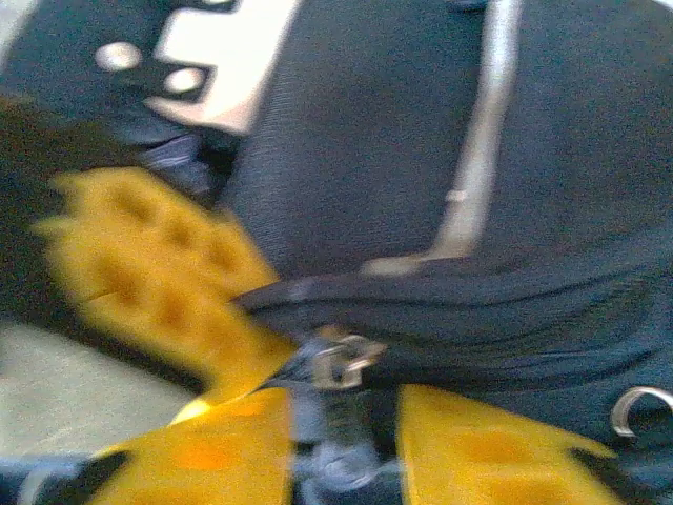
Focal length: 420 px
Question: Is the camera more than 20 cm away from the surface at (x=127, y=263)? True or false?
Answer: false

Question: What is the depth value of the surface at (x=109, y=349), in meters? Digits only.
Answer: 0.070

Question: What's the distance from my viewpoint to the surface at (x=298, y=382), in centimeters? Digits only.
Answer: 10.1

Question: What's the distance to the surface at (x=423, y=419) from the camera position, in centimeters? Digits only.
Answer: 7.3

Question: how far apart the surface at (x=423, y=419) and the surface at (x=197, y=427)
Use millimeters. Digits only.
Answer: 40

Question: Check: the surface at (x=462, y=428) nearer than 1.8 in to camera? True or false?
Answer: false

